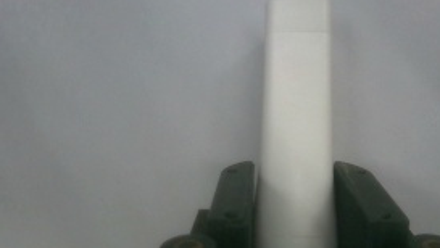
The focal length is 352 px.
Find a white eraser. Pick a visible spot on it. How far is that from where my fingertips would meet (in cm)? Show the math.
Where the fingertips would meet: at (289, 186), depth ≈ 11.2 cm
White eraser: at (295, 134), depth ≈ 8.0 cm
Ahead = object depth - fingertip depth = 8.0 - 11.2 = -3.2 cm
Right of the fingertips ≈ -0.1 cm
Down from the fingertips ≈ -1.4 cm
Total distance = √(ahead² + right² + down²) = √((-3.2)² + (-0.1)² + (-1.4)²) = 3.5 cm
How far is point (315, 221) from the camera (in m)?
0.075
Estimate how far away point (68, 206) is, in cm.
12.0
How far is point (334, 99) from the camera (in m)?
0.118
